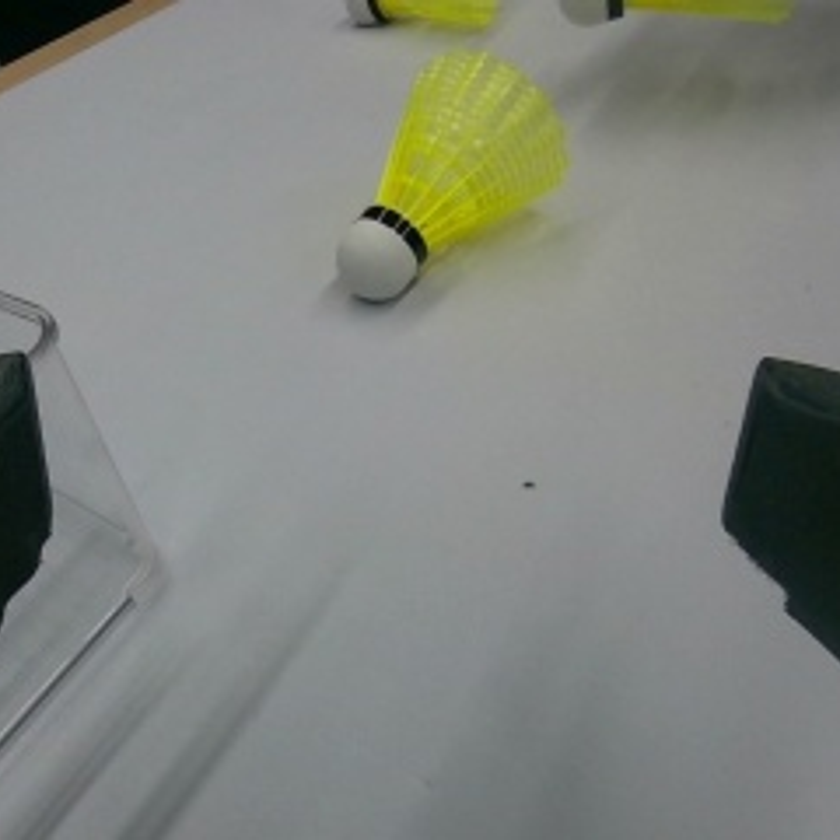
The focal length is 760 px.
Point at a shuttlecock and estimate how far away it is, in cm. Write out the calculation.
Location: (477, 159)
Opposite edges: (353, 221), (540, 91)
Apparent size = √((540 − 353)² + (221 − 91)²) = 228 px
Actual size ≈ 7.3 cm
Distance from the camera = focal length × actual size ÷ apparent size = 760 × 7.3 ÷ 228 = 24.3 cm
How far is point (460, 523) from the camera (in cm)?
19.1
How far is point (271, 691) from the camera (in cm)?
16.7
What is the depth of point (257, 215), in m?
0.310
